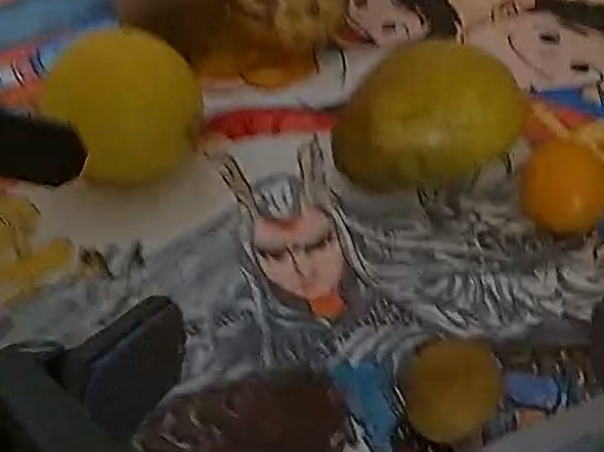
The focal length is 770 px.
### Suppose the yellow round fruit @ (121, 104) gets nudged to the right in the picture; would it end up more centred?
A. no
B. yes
B

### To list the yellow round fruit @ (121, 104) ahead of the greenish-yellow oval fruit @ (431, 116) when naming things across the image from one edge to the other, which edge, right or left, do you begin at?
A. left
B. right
A

